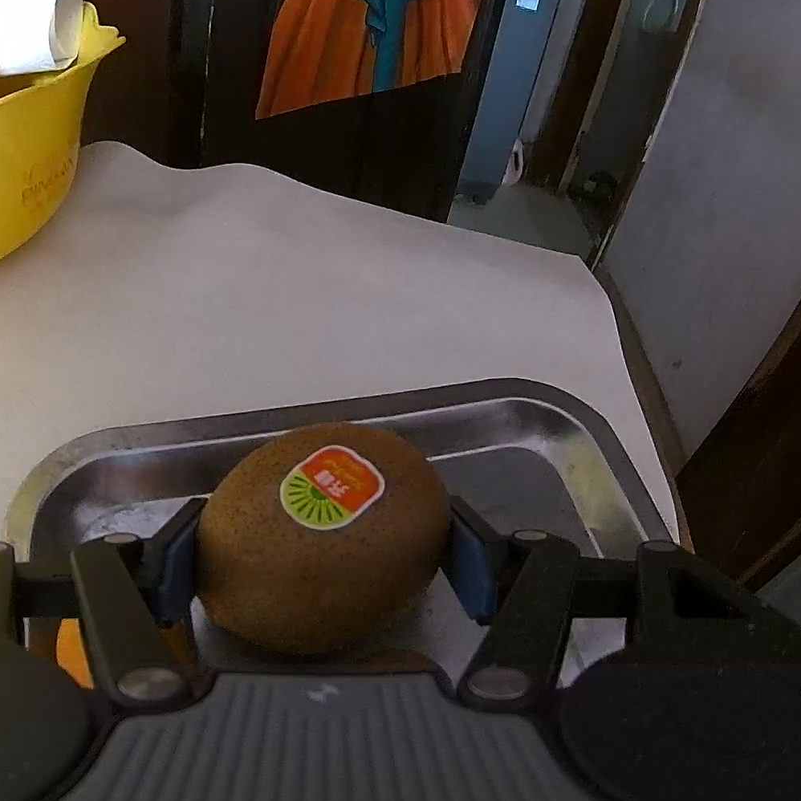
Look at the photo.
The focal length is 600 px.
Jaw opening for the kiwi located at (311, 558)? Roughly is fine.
53 mm.
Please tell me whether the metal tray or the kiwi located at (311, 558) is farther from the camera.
The metal tray.
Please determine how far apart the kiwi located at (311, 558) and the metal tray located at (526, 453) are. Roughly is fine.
119 mm.
